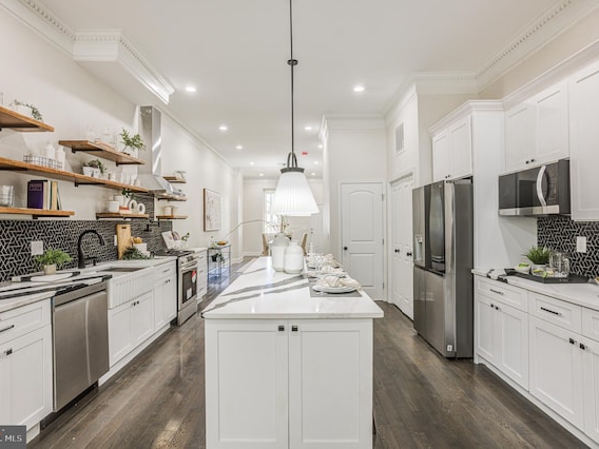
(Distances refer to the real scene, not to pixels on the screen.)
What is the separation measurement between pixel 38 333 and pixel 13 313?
0.27 metres

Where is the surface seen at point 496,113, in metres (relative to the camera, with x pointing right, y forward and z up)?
(1.92, 3.26, 1.09)

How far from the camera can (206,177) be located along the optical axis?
758 centimetres

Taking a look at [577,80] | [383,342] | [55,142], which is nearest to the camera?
[577,80]

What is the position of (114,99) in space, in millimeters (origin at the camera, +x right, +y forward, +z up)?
(-2244, 3900, 1512)

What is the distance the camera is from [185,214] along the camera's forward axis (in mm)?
6081

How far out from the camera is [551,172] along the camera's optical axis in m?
2.58

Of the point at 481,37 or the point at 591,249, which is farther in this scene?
the point at 481,37

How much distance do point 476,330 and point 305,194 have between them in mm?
2246

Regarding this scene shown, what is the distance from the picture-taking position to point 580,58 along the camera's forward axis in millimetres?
2379

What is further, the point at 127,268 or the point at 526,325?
the point at 127,268

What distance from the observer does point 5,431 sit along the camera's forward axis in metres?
1.79

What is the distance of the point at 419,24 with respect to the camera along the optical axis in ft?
10.1

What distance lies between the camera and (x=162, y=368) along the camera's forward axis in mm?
3104

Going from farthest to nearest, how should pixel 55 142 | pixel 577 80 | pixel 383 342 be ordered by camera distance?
pixel 383 342
pixel 55 142
pixel 577 80

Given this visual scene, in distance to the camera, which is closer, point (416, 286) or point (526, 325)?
point (526, 325)

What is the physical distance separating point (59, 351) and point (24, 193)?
4.30ft

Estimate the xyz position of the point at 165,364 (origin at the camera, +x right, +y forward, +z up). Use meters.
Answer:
(-1.33, 3.20, -1.38)

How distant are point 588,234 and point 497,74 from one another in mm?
2181

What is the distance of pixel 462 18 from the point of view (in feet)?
9.88

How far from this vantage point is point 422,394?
2.63m

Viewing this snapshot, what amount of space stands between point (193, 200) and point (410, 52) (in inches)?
187

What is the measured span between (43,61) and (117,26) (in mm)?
720
